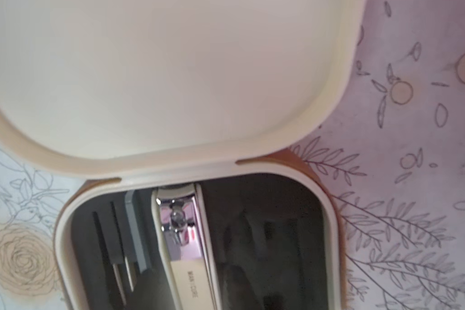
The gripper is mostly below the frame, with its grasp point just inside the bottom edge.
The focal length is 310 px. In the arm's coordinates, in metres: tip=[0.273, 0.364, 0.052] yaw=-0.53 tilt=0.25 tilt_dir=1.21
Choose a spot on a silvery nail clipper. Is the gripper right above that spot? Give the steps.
Silvery nail clipper: at (186, 263)
Spot straight below the gripper: (194, 243)
Offset right in the picture ~ -0.004 m
Offset up in the picture ~ -0.008 m
Picture right, in the arm's axes = (cos(yaw), sin(yaw)) = (cos(-0.53), sin(-0.53)) = (0.863, -0.506)
Picture up, in the arm's axes = (-sin(yaw), cos(yaw)) = (0.506, 0.863)
Move = offset right * picture right + offset up * picture up = -0.004 * (0.863, -0.506) + (-0.008) * (0.506, 0.863) = (-0.008, -0.005) m
New position = tip + move = (0.273, 0.364) + (-0.008, -0.005) = (0.265, 0.359) m
Length of the move = sqrt((-0.008)**2 + (-0.005)**2) = 0.009 m
Lined up (within 0.02 m)? 0.009 < 0.02, so yes
